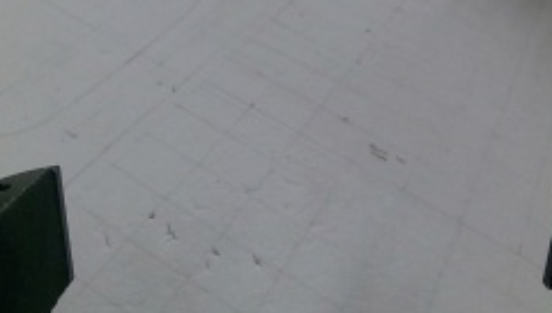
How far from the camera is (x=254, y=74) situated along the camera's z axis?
225 millimetres

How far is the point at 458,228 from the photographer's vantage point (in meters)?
0.19

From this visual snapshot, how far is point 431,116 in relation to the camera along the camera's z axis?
231 mm

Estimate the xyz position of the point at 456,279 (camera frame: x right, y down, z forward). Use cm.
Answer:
(6.4, 4.4, 17.8)

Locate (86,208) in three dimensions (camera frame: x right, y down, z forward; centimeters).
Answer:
(-6.4, 1.7, 16.6)

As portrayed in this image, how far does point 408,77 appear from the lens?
24.7 cm

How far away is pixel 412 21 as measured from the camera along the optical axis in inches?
10.96

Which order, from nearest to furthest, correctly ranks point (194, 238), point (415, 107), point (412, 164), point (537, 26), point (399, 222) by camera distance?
point (194, 238)
point (399, 222)
point (412, 164)
point (415, 107)
point (537, 26)

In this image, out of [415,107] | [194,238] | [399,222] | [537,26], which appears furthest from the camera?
[537,26]

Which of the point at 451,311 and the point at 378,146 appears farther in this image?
the point at 378,146

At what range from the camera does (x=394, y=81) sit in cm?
24.2

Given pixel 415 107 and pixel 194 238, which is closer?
pixel 194 238

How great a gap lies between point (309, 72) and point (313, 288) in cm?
10.8

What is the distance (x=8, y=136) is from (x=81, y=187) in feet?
0.12

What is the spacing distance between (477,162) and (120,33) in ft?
0.55

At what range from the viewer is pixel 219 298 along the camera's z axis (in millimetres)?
155

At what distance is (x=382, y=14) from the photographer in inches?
10.91

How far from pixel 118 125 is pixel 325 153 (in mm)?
82

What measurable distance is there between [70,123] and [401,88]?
0.488 ft

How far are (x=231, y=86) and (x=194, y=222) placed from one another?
0.232 ft

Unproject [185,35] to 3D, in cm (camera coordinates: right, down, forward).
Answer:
(-4.3, -5.6, 23.2)

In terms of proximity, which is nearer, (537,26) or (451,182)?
(451,182)

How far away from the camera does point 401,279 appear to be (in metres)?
0.17
